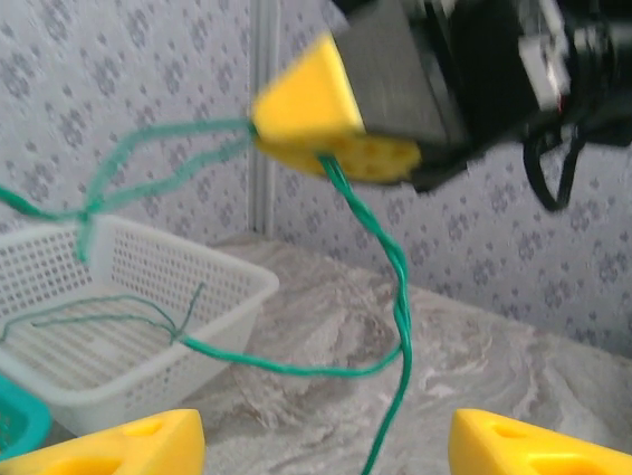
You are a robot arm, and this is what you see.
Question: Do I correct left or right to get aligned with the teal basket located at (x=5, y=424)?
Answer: left

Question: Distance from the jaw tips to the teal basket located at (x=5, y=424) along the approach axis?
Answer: approximately 15.9 cm

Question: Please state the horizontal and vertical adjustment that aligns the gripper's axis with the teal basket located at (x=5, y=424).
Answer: left 22.7 cm; down 16.1 cm

